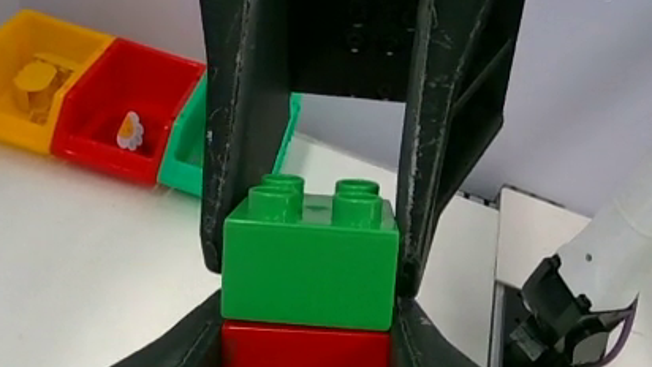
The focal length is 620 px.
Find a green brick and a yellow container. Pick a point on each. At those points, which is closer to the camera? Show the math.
Green brick: at (309, 260), depth ≈ 10.9 cm
Yellow container: at (10, 86), depth ≈ 73.6 cm
Comparison: 10.9 < 73.6
Closer: green brick
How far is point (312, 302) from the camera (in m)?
0.111
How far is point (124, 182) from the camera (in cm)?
70.1
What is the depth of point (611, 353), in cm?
64.5
